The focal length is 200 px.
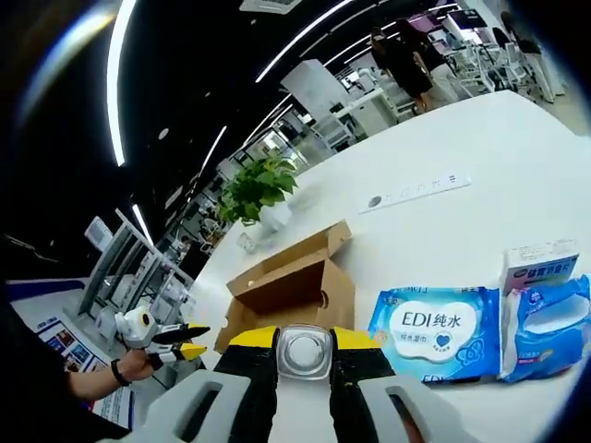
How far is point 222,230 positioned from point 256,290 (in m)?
5.27

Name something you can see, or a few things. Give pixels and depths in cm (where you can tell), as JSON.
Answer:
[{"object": "round metal cap", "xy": [304, 353], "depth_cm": 8.6}, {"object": "small white carton", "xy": [538, 265]}]

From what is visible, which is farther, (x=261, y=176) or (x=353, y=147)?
(x=353, y=147)

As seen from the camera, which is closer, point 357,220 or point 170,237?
point 357,220

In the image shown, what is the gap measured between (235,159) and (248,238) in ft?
18.32

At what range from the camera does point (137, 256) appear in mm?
2748

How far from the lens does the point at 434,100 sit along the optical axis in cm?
174.0

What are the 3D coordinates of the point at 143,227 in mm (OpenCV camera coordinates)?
(-4383, -253, 3997)

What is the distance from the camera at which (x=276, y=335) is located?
0.09 m

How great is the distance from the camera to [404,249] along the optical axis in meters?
0.32

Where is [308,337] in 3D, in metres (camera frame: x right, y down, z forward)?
(0.002, 0.051, 0.089)

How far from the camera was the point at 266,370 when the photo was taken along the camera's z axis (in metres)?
0.06

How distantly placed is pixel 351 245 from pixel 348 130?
3015 millimetres

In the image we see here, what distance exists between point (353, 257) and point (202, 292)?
1037mm

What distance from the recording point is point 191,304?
1025 mm

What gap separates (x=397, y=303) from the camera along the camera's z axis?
0.23 meters

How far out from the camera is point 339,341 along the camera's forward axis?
8.3 centimetres

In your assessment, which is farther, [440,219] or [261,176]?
[261,176]
